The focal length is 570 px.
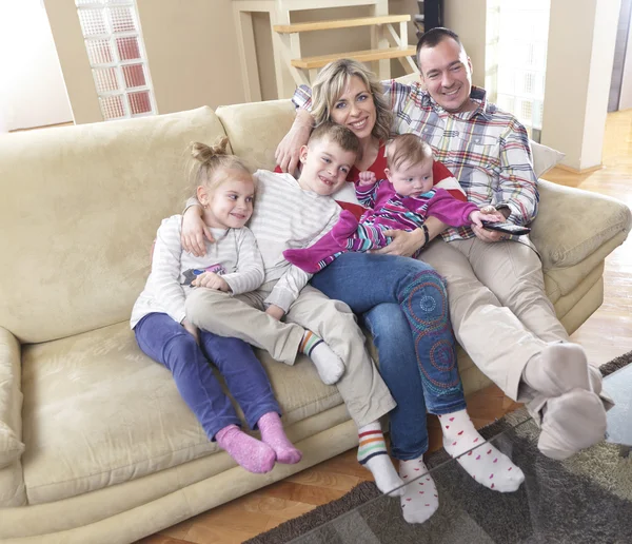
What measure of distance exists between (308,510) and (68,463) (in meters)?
0.59

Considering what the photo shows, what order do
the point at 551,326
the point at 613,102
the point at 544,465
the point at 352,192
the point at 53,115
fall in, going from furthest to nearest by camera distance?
the point at 53,115 → the point at 613,102 → the point at 352,192 → the point at 551,326 → the point at 544,465

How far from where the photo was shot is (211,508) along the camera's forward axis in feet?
4.75

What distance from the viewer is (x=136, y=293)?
167cm

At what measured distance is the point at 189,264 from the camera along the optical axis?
1.56 meters

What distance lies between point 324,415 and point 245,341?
10.8 inches

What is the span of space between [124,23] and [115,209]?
2994 mm

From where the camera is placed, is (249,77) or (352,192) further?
(249,77)

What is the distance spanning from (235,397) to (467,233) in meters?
0.83

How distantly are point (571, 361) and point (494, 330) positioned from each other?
0.82ft

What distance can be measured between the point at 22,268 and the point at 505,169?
1.42 meters

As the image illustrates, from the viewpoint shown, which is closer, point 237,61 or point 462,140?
point 462,140

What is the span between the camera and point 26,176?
1574 mm

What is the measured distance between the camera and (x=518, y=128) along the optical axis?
5.76 feet

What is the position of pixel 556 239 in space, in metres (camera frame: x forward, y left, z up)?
(1.64, -0.69, 0.09)

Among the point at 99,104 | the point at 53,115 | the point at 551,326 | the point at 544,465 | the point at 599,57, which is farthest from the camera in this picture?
the point at 53,115

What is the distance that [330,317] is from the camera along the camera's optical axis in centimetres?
143

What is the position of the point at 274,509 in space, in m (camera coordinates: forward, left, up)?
(1.46, 0.11, -0.61)

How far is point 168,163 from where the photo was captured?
1.70 meters

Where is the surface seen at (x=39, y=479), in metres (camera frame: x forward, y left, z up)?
(1.18, 0.57, -0.43)

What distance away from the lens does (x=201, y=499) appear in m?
1.36

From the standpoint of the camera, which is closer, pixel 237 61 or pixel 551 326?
pixel 551 326

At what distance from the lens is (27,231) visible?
1.57 meters
